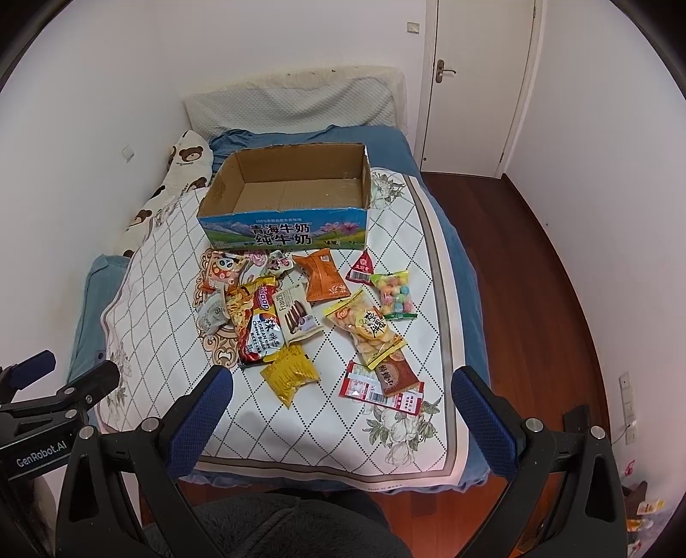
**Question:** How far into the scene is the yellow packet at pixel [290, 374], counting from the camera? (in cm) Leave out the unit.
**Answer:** 41

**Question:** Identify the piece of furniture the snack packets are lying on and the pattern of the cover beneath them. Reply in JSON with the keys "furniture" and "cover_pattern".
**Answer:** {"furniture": "bed", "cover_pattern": "diamond grid with flowers"}

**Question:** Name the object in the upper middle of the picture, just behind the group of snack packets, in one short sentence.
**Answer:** It is an open, empty cardboard box with a blue printed front.

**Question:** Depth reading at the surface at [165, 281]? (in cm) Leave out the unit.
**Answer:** 53

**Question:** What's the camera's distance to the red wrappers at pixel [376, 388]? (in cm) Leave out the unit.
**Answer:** 41

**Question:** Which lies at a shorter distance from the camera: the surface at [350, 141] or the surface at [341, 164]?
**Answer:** surface at [341, 164]

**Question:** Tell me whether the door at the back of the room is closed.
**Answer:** Yes, it's closed.

